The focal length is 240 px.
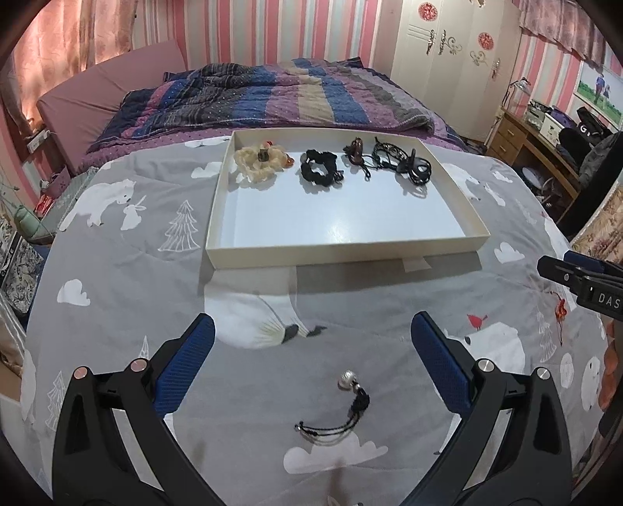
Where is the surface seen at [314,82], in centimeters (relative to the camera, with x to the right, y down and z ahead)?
(1.8, -112.8, 135.7)

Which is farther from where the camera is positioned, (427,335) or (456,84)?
(456,84)

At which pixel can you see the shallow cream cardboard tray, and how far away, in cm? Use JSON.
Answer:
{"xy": [346, 251], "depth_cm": 22.6}

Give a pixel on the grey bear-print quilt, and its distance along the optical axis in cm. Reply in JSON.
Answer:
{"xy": [116, 272], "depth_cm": 20.9}

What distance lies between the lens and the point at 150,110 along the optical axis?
1.06 meters

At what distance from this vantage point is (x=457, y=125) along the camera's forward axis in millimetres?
2203

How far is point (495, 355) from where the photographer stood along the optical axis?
18.5 cm

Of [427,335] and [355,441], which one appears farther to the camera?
[355,441]

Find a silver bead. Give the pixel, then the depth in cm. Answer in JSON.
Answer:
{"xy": [347, 379], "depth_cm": 17.5}

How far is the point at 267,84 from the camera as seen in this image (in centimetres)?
129.8

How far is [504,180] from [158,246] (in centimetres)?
66.6

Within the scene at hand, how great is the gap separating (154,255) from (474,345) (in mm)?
360

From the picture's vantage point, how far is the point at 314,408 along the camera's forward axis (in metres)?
0.16

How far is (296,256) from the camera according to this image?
0.22 metres

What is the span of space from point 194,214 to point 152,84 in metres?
2.18

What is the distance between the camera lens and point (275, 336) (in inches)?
7.62

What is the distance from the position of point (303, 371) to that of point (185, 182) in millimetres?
291

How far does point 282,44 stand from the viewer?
193.7 centimetres

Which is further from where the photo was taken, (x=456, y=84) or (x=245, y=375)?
(x=456, y=84)

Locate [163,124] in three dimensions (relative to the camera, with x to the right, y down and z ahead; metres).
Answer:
(-0.761, -0.636, 0.948)
